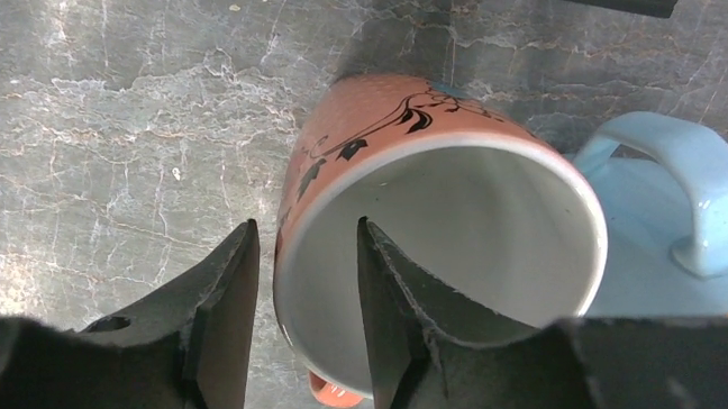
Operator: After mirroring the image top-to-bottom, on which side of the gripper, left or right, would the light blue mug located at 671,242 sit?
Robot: Right
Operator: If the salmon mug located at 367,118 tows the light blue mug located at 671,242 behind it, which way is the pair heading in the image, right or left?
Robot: Left
